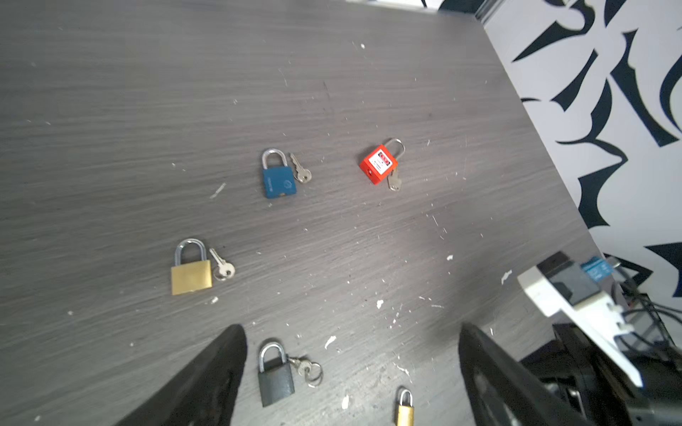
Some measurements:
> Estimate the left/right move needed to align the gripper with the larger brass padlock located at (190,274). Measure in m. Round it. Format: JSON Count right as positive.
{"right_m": -0.16}
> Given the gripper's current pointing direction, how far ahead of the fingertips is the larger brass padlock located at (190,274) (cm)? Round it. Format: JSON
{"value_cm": 13}
